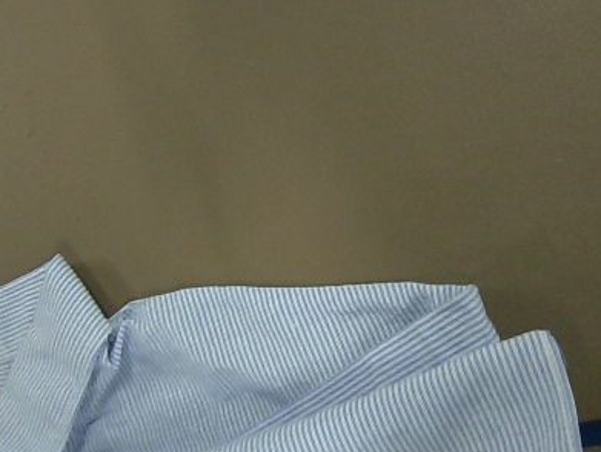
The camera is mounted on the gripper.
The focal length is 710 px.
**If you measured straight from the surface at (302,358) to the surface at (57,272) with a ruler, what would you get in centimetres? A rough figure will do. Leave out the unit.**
13

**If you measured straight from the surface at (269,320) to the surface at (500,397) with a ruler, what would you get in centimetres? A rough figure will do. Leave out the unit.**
10

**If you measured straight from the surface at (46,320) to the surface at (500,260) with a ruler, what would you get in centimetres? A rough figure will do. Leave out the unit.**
21

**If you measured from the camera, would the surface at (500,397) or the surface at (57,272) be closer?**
surface at (500,397)

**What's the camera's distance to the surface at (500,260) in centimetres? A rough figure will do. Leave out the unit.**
27

